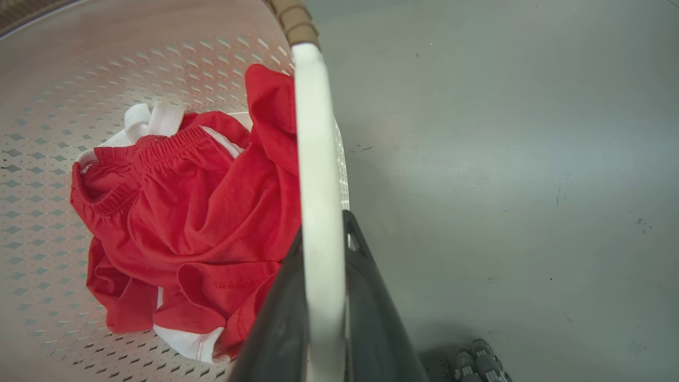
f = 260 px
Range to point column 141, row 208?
19.8 cm

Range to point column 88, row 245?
24.1 cm

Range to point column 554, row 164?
18.5 cm

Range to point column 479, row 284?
19.8 cm

